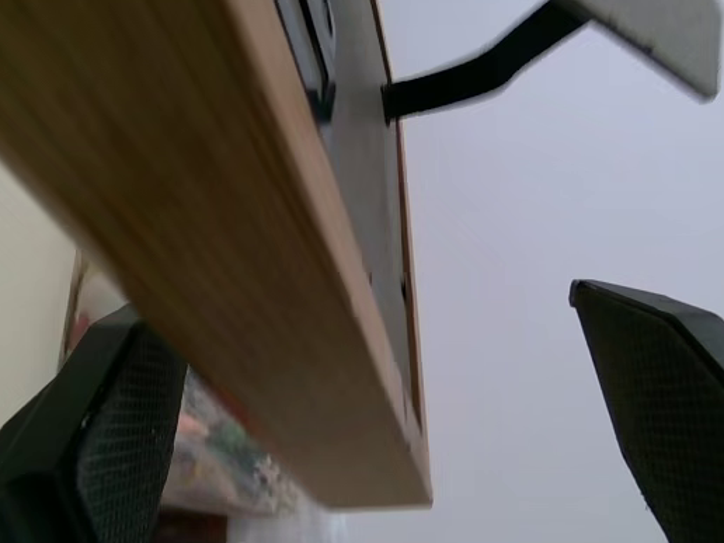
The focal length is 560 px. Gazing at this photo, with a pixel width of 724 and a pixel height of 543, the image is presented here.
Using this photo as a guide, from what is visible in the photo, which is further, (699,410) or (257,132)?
(699,410)

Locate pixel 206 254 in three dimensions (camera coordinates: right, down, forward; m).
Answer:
(-0.017, -0.002, 0.059)

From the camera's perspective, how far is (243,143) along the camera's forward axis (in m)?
0.051

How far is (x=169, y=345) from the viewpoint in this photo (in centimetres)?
7.5

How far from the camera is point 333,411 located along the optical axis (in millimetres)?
88

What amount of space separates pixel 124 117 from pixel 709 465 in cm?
7.8

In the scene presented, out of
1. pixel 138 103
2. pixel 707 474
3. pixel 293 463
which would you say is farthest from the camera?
pixel 293 463

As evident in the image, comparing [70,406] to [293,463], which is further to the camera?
[293,463]

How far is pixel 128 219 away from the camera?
0.184 feet

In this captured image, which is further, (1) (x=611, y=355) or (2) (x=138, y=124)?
(1) (x=611, y=355)

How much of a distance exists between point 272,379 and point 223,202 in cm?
3.3

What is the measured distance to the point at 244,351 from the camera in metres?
0.073

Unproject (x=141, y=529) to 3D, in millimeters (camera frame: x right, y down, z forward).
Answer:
(-29, 34, 72)

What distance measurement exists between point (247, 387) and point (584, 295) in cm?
6.1

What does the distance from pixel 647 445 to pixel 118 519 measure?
7.3 cm

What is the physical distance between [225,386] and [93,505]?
0.023 m

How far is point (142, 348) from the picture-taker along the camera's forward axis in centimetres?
7.2

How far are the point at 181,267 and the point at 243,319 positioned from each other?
0.036 ft

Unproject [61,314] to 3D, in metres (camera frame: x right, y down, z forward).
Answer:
(-0.253, 0.037, 0.451)

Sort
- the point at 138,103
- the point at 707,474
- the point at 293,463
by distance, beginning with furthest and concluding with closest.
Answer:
the point at 293,463 > the point at 707,474 > the point at 138,103

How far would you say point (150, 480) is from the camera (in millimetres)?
74

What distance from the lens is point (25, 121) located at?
0.050m

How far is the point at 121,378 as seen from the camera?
0.066 m
